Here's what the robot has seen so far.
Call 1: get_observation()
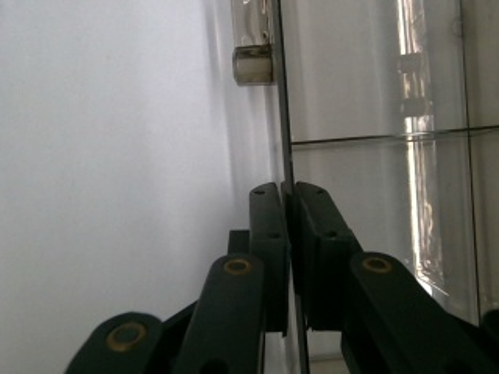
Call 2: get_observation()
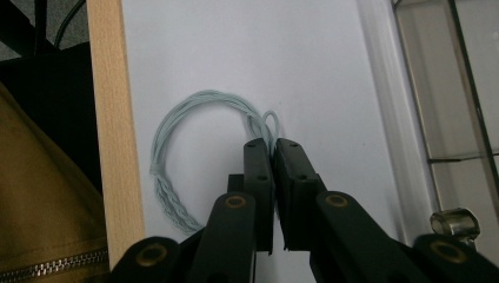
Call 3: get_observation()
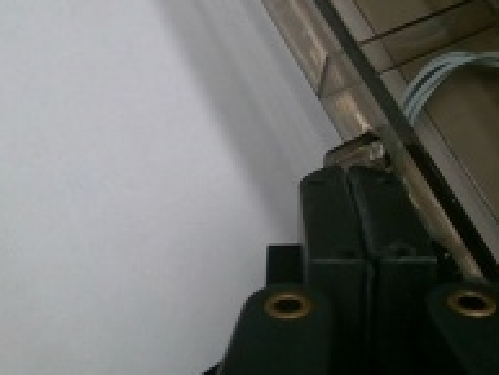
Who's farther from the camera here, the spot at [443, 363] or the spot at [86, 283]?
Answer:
spot at [86, 283]
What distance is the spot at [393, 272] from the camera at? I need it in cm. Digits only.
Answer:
7.2
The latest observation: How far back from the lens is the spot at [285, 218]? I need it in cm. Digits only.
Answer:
12.6
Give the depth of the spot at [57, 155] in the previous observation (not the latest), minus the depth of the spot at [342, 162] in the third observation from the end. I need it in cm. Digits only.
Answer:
8.1
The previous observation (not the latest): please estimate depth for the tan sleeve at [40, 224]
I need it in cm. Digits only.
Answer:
15.4
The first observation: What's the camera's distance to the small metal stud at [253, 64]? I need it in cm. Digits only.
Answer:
10.2
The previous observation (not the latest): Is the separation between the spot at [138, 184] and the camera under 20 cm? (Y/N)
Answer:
Y.
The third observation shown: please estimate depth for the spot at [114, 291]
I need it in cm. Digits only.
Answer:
12.1
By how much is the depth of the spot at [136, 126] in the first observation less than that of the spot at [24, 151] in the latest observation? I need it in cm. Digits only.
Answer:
2.0
